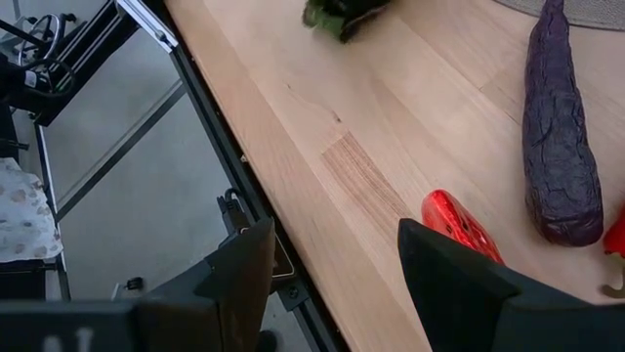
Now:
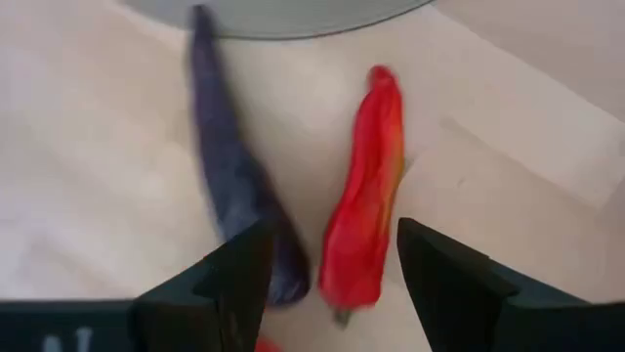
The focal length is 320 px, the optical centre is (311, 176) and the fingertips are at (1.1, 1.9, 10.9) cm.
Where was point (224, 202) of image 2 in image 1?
[545, 129]
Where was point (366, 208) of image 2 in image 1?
out of view
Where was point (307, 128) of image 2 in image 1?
out of view
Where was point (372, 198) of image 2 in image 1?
out of view
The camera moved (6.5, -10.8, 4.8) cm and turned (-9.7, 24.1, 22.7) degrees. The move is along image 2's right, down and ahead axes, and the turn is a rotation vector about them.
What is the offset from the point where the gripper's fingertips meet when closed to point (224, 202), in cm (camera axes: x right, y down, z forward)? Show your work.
In image 1: (545, 129)
Lens distortion: small
With the camera's turn undone = (545, 129) rotated by (9.7, -24.1, -22.7) degrees = (349, 32)
Parallax in y = 32 − 202 = -170 px
Pixels from centre = 32 − 176 = -144 px
Depth = (focal length × move down − pixels from centre × move ahead) / parallax = (320 × (-10.8) − (-144) × 4.8) / (-170) = (-3456 − (-691.2)) / (-170) = -2764.8 / (-170) = 16.3 cm
Right of the camera = (x − centre x) × depth / focal length = (224 − 311) × 16.3 / 320 = -4.4 cm
Down from the camera = (y − centre y) × depth / focal length = (202 − 176) × 16.3 / 320 = 1.3 cm
From the fingertips = (right, down, depth) − fingertips = (-4.4, 1.3, 16.3) − (1.1, 1.9, 10.9) = (-5.5, -0.6, 5.4) cm
If I closed now, would that point be between the fingertips? no
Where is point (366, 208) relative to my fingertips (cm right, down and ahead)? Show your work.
In image 1: out of view, so can't triangulate
Depth ≈ 14.9 cm
Right of the camera = (x − centre x) × depth / focal length = (366 − 311) × 14.9 / 320 = 2.6 cm
Down from the camera = (y − centre y) × depth / focal length = (208 − 176) × 14.9 / 320 = 1.5 cm
From the fingertips = (right, down, depth) − fingertips = (2.6, 1.5, 14.9) − (1.1, 1.9, 10.9) = (1.5, -0.4, 4.0) cm
If I closed now, would that point be between the fingertips? no
